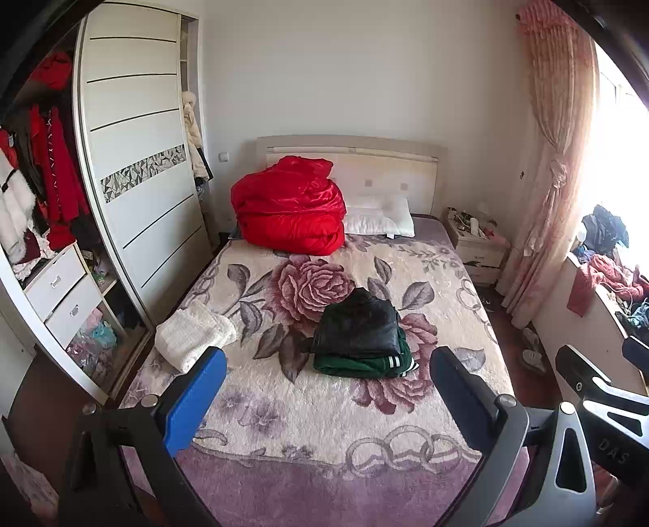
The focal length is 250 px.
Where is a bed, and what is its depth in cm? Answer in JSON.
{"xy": [316, 409], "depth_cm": 69.3}
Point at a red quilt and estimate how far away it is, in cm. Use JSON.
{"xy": [290, 204], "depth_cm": 120.8}
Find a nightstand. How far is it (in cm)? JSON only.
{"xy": [477, 243], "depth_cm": 173.8}
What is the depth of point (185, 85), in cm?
146.5
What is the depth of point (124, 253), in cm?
121.0
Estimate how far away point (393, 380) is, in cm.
78.0
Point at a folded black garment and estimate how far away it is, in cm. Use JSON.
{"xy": [357, 324], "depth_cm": 82.8}
